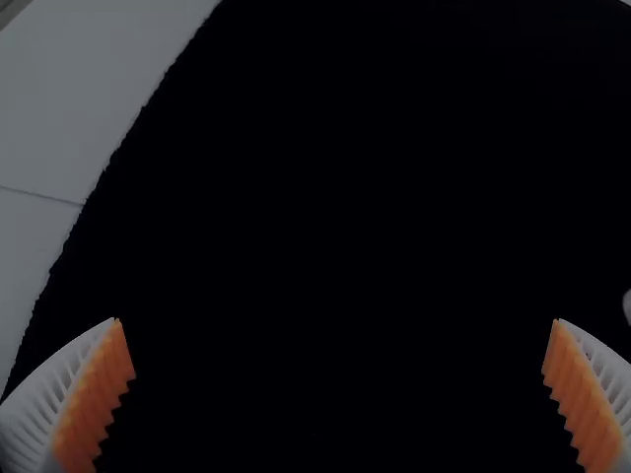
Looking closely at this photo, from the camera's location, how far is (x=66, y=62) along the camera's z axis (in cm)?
32.3

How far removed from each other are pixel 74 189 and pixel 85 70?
0.114 metres

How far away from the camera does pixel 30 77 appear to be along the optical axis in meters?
0.309

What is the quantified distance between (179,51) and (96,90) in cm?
6.8

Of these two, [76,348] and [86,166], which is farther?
[86,166]

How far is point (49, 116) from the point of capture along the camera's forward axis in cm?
28.9

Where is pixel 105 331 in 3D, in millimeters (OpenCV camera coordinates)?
(-56, 20, 115)

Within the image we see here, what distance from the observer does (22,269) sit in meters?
0.225

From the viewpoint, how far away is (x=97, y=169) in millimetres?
270

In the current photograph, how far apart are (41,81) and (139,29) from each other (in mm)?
90

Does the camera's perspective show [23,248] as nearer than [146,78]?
Yes

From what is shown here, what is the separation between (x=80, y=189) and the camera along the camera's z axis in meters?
0.260

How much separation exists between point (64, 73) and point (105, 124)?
7.6cm

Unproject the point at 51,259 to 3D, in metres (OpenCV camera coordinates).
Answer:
(-0.144, 0.007, 0.232)

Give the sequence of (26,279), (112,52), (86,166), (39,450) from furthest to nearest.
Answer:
(112,52)
(86,166)
(26,279)
(39,450)

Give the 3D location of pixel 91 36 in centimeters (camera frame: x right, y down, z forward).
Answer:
(-19.4, -16.1, 34.4)

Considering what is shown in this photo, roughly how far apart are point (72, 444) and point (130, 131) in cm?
22.2

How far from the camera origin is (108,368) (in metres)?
0.112

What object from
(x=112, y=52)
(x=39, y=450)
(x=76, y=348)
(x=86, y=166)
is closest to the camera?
(x=39, y=450)

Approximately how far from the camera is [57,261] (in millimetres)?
219

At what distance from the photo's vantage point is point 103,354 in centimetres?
10.9

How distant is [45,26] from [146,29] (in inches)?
3.99

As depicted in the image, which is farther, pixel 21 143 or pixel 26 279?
pixel 21 143
